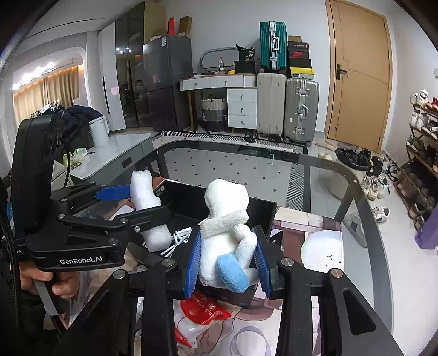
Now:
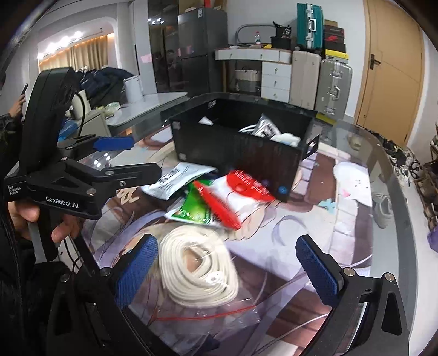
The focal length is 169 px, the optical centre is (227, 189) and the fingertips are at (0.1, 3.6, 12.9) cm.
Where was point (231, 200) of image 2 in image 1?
[182, 326]
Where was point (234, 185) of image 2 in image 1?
[187, 310]
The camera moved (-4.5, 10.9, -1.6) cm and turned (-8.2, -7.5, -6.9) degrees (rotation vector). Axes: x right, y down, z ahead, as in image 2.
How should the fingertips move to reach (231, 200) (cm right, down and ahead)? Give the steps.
Same point in image 1: (182, 326)
Lens distortion: too large to triangulate
Estimated depth ≈ 15.7 cm
Right of the camera = (x − centre x) × depth / focal length = (231 − 227) × 15.7 / 169 = 0.4 cm
Down from the camera = (y − centre y) × depth / focal length = (200 − 189) × 15.7 / 169 = 1.0 cm
From the fingertips = (right, down, depth) − fingertips = (0.4, 1.0, 15.7) − (0.1, 3.6, 12.9) = (0.3, -2.6, 2.8) cm
Between the fingers? no
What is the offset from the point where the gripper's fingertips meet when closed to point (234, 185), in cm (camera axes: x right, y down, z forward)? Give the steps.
Same point in image 1: (187, 310)
Lens distortion: too large to triangulate
Estimated depth ≈ 17.4 cm
Right of the camera = (x − centre x) × depth / focal length = (234 − 227) × 17.4 / 169 = 0.7 cm
Down from the camera = (y − centre y) × depth / focal length = (185 − 189) × 17.4 / 169 = -0.4 cm
From the fingertips = (right, down, depth) − fingertips = (0.7, -0.4, 17.4) − (0.1, 3.6, 12.9) = (0.6, -4.0, 4.5) cm
Between the fingers? no
